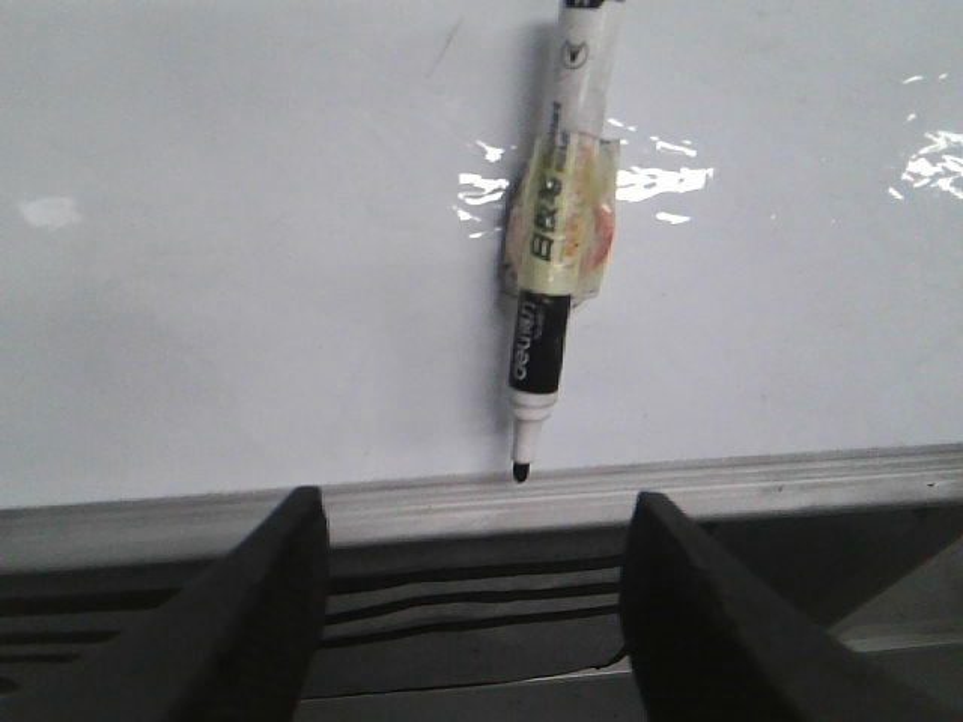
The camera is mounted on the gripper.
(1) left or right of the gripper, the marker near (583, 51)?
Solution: With respect to the fingers, the marker near (583, 51) is located on the right.
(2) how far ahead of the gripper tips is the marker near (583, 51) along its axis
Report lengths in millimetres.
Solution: Projected onto the approach axis, the distance from the fingertips to the marker near (583, 51) comes to 99 millimetres.
